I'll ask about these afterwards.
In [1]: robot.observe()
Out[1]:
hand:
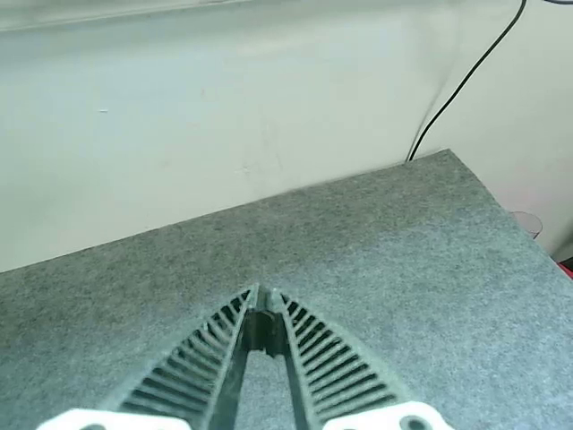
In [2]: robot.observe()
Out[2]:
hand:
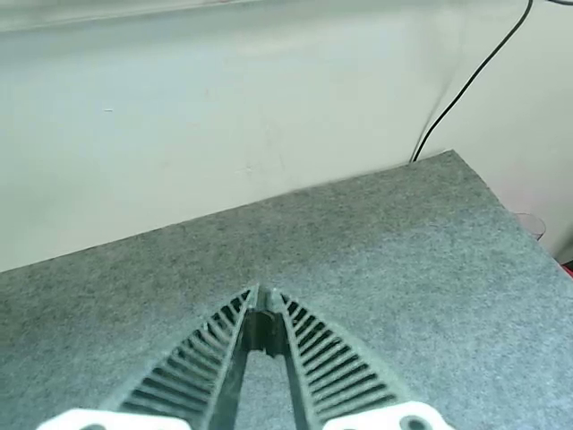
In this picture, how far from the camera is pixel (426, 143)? 489 mm
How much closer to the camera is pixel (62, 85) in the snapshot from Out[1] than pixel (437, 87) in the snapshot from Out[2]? 137 mm
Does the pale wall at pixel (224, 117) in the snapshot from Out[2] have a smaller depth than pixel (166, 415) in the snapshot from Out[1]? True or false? False
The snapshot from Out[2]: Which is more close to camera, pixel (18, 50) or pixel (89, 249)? Pixel (18, 50)
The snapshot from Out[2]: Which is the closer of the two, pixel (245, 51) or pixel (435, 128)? Pixel (245, 51)
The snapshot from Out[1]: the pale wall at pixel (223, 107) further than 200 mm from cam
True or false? True
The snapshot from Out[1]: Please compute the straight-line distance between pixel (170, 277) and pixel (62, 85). 189 mm
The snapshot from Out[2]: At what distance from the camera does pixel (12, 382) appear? 331 mm
